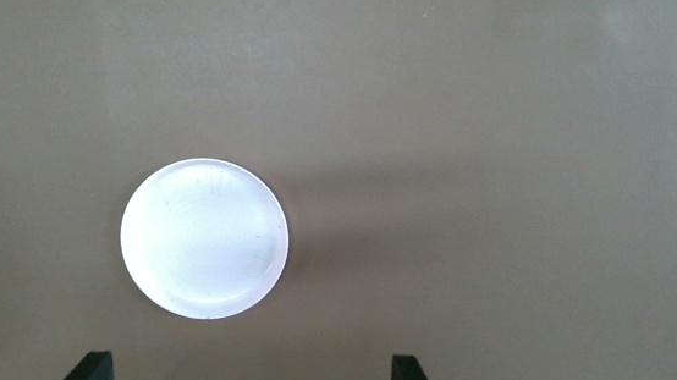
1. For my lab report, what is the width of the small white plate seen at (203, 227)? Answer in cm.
18.4 cm
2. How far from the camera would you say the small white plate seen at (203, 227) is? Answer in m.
0.535 m
